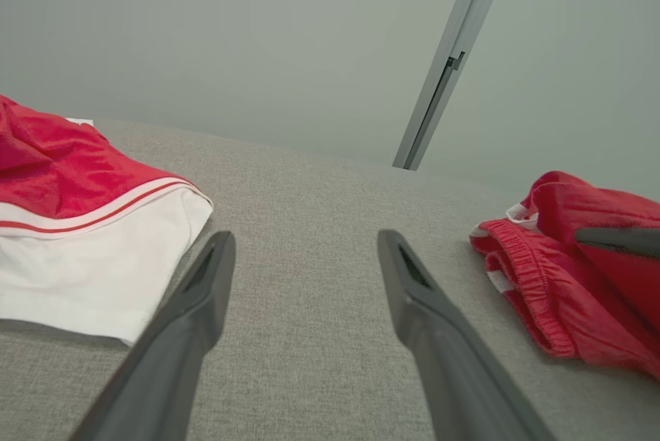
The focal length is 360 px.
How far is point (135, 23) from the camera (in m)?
0.591
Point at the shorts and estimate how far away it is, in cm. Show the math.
Position in the image: (613, 302)
Edges: (591, 364), (644, 198)
Span in pixels = √((644 - 591)² + (364 - 198)²) = 174 px
Real span ≈ 11.6 cm
Depth = focal length · real span / span in pixels = 360 · 11.6 / 174 = 24.0 cm
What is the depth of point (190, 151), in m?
0.379
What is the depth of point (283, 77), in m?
0.664
